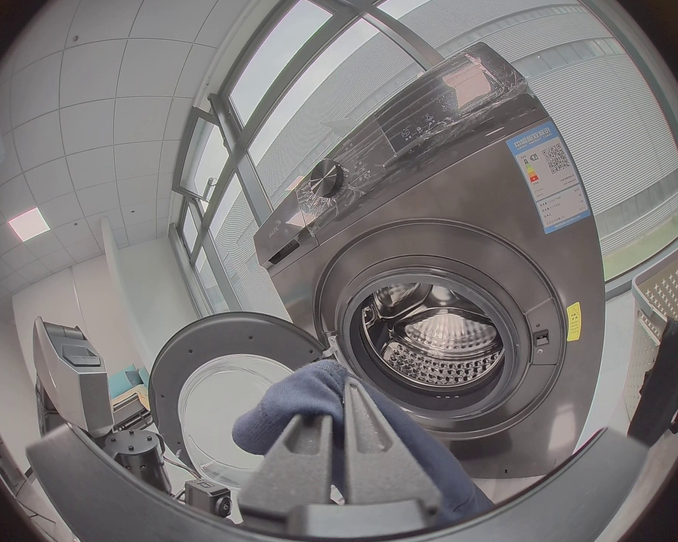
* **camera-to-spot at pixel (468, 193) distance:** 0.190 m
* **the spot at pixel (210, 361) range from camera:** 0.318 m
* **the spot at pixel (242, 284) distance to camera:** 2.244 m
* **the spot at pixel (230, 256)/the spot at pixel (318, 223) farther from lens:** the spot at pixel (230, 256)
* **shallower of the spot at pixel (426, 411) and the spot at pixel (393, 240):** the spot at pixel (393, 240)
